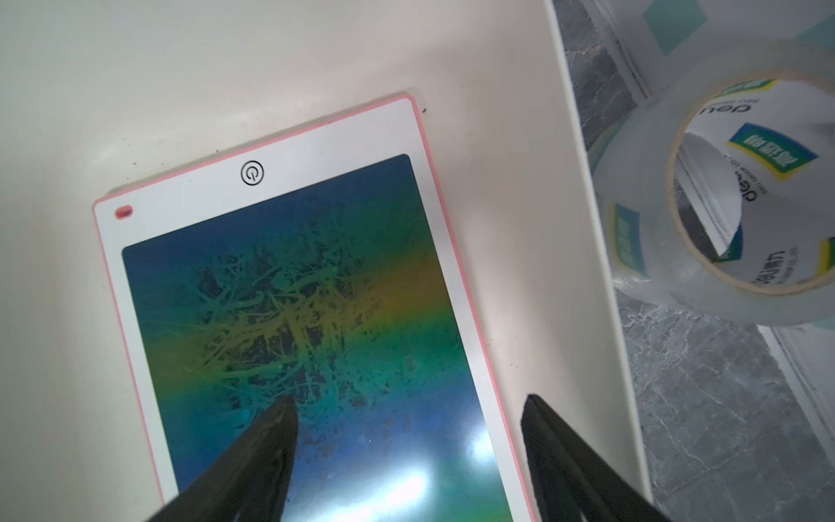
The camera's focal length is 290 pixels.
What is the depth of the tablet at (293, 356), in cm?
16.0
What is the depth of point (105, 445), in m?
0.165
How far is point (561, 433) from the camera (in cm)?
7.5
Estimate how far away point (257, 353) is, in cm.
16.0
